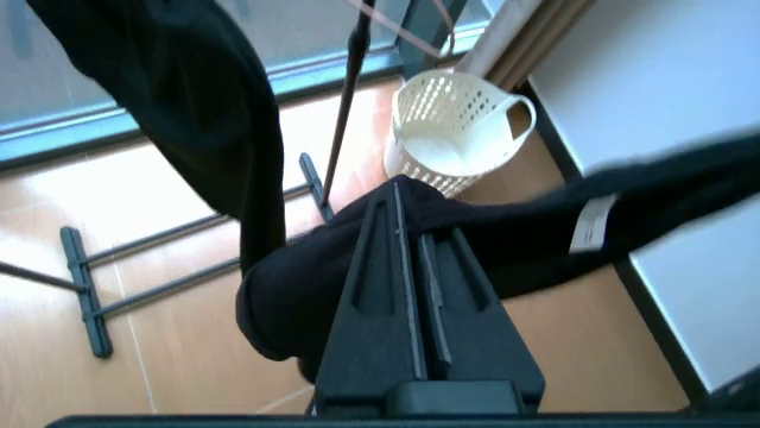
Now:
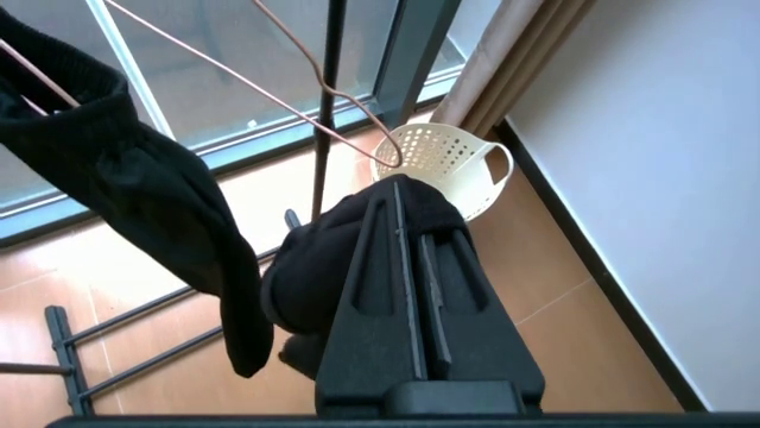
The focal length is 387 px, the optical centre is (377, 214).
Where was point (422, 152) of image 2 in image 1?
[441, 105]
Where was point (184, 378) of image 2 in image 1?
[194, 307]
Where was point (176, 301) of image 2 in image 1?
[189, 232]
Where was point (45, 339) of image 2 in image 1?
[60, 258]
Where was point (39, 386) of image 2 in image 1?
[55, 300]
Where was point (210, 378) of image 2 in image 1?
[221, 311]
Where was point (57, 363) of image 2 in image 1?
[72, 280]
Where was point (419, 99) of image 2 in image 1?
[441, 54]
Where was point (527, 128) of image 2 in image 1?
[549, 91]
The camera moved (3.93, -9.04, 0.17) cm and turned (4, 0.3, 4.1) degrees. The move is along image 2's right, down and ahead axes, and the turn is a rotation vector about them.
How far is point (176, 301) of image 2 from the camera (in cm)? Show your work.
In image 1: (189, 232)
Lens distortion: small
Without the rotation = (189, 232) rotated by (-4, -0.3, -4.1) degrees = (188, 273)
Shift in y = 273 − 301 = -28 px
Pixels from centre = 273 − 214 = 59 px
Depth = (focal length × move down − pixels from centre × move ahead) / shift = (387 × (-9.04) − 59 × 0.17) / (-28) = (-3498.48 − 10.03) / (-28) = -3508.51 / (-28) = 125.3 cm
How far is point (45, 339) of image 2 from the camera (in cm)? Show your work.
In image 1: (60, 258)
Lens distortion: small
Without the rotation = (60, 258) rotated by (-4, -0.3, -4.1) degrees = (58, 309)
Shift in y = 309 − 339 = -30 px
Pixels from centre = 309 − 214 = 95 px
Depth = (focal length × move down − pixels from centre × move ahead) / shift = (387 × (-9.04) − 95 × 0.17) / (-30) = (-3498.48 − 16.15) / (-30) = -3514.63 / (-30) = 117.2 cm
